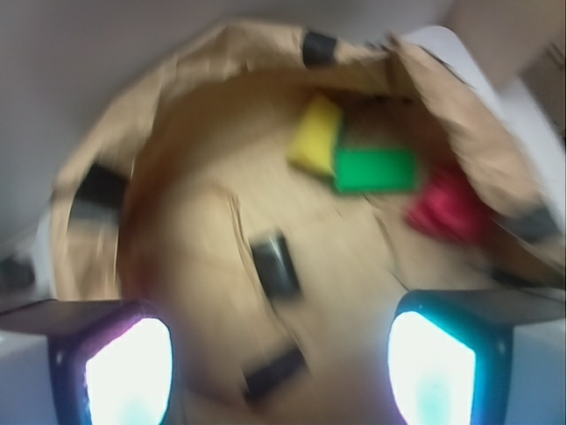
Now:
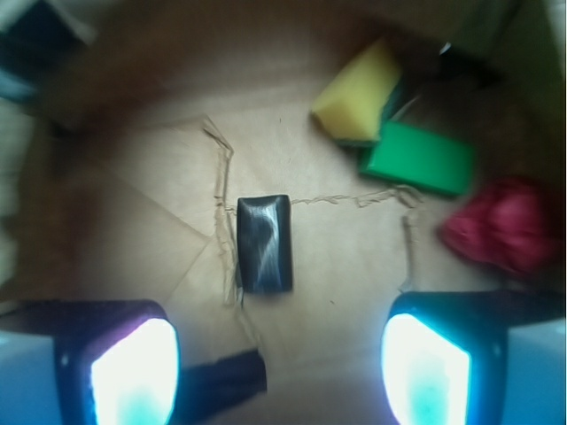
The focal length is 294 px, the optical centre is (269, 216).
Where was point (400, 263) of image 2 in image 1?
[382, 250]
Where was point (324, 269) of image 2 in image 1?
[326, 268]
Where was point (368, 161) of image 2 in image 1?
[335, 183]
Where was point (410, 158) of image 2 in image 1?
[366, 173]
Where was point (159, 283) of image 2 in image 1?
[212, 307]
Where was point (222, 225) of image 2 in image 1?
[245, 255]
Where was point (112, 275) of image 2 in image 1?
[179, 309]
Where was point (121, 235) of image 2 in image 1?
[178, 279]
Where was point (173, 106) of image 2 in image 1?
[189, 180]
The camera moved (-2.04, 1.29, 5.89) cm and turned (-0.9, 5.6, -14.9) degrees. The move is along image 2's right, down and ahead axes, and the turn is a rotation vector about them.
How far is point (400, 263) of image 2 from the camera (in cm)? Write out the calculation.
In image 1: (382, 250)
Lens distortion: small
With the camera's turn undone = (382, 250) rotated by (0.9, -5.6, 14.9) degrees = (339, 268)
Parallax in x = 339 - 400 = -61 px
Pixels from centre = 339 - 269 = 70 px
Depth = (focal length * move right - pixels from centre * move ahead) / parallax = (294 * (-2.04) - 70 * 5.89) / (-61) = (-599.76 - 412.3) / (-61) = -1012.06 / (-61) = 16.6 cm
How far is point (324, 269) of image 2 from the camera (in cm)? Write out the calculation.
In image 1: (326, 268)
Lens distortion: small
With the camera's turn undone = (326, 268) rotated by (0.9, -5.6, 14.9) degrees = (282, 272)
Parallax in x = 282 - 324 = -42 px
Pixels from centre = 282 - 269 = 13 px
Depth = (focal length * move right - pixels from centre * move ahead) / parallax = (294 * (-2.04) - 13 * 5.89) / (-42) = (-599.76 - 76.57) / (-42) = -676.33 / (-42) = 16.1 cm
